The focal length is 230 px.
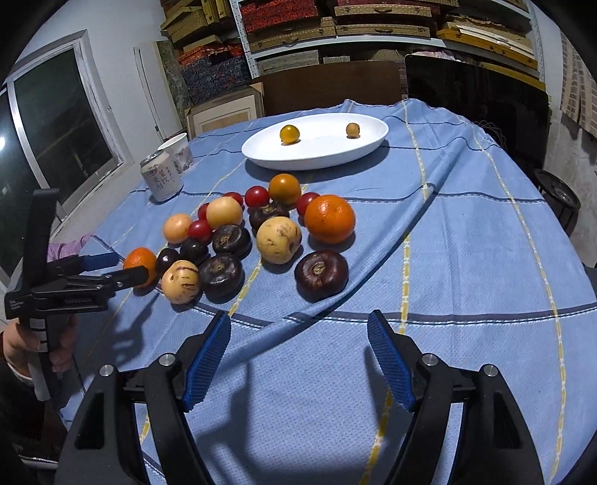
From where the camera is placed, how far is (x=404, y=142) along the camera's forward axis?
1.143 ft

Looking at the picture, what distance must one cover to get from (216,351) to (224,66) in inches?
70.15

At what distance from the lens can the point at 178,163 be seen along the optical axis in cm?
41.9

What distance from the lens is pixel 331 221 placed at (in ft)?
0.631

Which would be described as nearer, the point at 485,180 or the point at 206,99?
the point at 485,180

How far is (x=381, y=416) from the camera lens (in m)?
0.108

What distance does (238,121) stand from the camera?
4.201 feet

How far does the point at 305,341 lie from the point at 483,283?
0.156 meters

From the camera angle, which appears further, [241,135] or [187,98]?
[187,98]

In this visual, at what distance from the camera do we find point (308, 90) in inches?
43.70

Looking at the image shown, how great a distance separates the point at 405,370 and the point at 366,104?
1.395 m

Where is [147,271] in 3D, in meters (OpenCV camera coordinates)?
(-0.155, 0.017, 0.195)

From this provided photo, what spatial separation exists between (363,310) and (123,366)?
0.232 m

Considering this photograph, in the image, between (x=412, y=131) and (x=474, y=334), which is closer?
(x=474, y=334)

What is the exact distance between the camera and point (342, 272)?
0.555 feet

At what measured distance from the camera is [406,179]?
26.7cm

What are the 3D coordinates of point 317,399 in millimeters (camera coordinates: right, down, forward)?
(11, 92, 124)
